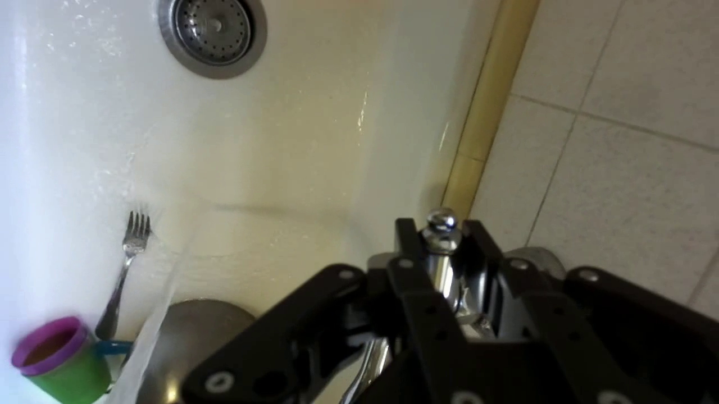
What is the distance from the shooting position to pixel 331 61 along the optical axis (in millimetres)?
467

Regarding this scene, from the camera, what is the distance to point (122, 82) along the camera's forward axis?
44.9 centimetres

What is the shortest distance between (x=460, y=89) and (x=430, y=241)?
0.230 m

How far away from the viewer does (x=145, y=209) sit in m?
0.503

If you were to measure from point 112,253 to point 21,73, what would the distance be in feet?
0.723

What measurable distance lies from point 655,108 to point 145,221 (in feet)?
1.674

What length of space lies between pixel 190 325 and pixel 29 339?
0.666ft

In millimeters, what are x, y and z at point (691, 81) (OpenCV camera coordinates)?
(140, -52, 175)

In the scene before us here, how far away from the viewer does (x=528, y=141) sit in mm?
288

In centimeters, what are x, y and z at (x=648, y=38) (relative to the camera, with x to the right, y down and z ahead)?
(13.9, -8.0, 20.0)

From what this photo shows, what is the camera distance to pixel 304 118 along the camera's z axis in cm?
48.8

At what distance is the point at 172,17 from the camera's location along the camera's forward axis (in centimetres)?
43.6

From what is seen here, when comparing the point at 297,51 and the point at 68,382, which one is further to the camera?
the point at 68,382

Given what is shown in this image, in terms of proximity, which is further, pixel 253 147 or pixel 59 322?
pixel 59 322

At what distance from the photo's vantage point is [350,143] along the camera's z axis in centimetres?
50.1

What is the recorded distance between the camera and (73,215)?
1.604 ft

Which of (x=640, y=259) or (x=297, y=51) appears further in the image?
(x=297, y=51)
